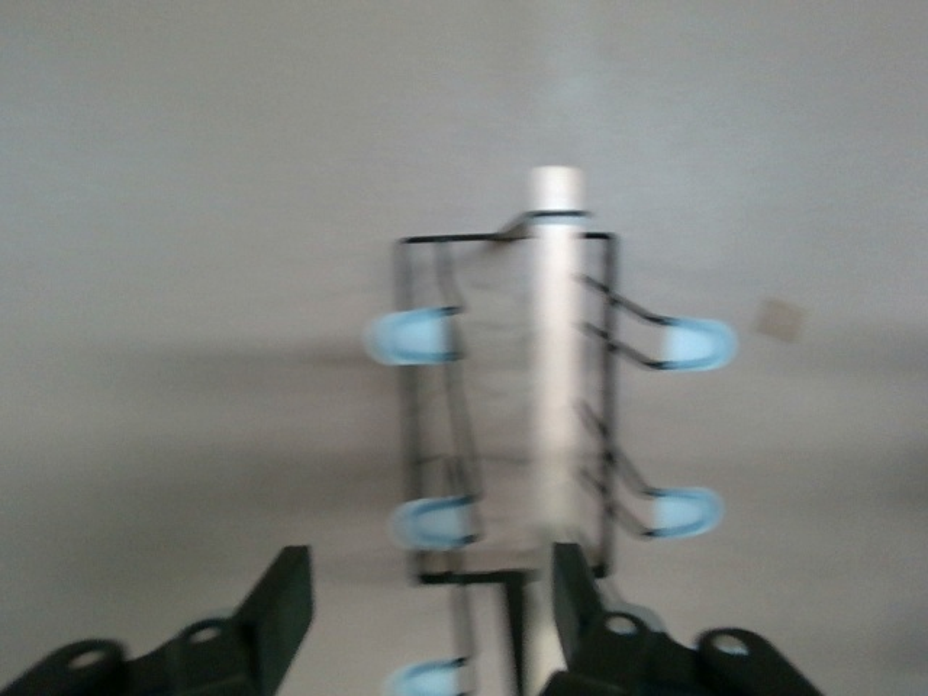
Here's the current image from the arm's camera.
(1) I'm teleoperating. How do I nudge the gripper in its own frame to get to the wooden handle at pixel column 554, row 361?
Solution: Right 0.037 m; up 0.059 m; forward 0.015 m.
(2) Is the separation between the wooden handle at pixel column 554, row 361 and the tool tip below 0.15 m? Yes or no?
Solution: Yes.
